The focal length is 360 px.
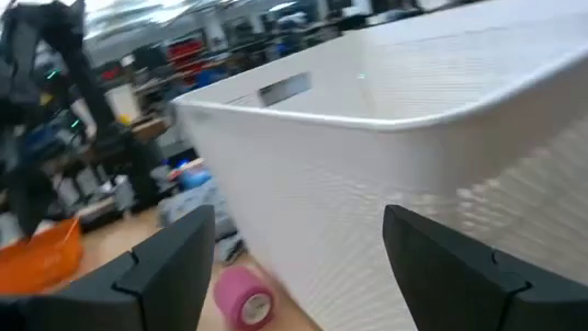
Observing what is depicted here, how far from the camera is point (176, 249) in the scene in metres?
0.073

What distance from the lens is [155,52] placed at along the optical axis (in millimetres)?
4316

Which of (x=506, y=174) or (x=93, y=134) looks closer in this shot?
(x=506, y=174)

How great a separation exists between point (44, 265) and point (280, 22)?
4.506 m

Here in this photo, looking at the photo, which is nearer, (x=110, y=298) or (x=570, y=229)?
(x=110, y=298)

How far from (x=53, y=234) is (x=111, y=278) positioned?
688mm

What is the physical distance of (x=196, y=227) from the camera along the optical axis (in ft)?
0.280

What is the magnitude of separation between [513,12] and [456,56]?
74mm

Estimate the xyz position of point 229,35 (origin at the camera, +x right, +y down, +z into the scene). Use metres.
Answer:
(-0.852, -1.717, 4.638)

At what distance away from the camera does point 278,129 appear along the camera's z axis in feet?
0.594

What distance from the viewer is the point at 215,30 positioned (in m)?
4.610

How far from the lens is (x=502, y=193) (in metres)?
0.119

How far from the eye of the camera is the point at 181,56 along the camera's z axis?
14.493 feet

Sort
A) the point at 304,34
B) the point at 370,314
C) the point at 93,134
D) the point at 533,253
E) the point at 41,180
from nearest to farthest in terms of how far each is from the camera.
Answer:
1. the point at 533,253
2. the point at 370,314
3. the point at 41,180
4. the point at 93,134
5. the point at 304,34

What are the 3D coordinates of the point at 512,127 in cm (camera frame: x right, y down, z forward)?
(6.6, -1.2, 11.1)

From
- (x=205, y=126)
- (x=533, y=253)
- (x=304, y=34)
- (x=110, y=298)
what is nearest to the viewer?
(x=110, y=298)

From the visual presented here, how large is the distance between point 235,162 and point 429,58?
0.962 feet

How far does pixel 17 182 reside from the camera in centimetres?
35.3

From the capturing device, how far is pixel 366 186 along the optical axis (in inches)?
5.44

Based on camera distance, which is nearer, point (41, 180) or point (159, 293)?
point (159, 293)

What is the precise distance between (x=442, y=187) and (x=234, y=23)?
4949 millimetres

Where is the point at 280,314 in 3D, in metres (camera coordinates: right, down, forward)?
(-0.014, 0.148, 0.355)

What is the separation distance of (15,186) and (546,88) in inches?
17.29
